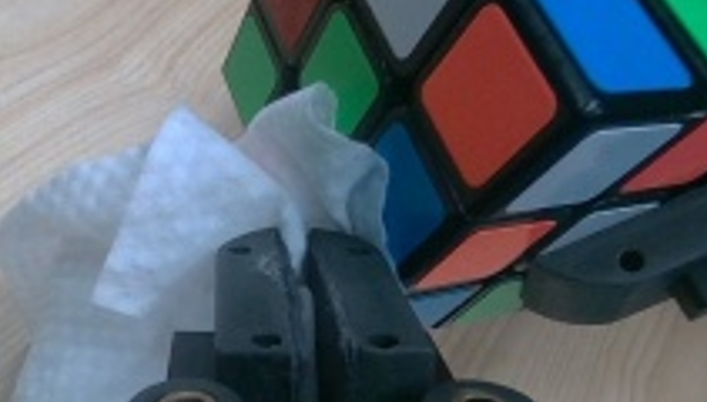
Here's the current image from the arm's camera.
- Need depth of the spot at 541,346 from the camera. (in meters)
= 0.212
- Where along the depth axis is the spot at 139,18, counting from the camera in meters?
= 0.236
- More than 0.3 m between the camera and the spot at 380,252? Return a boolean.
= False
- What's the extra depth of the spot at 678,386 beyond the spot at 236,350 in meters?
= 0.145
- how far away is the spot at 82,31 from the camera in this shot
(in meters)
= 0.225
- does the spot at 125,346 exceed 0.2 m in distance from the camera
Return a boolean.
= False
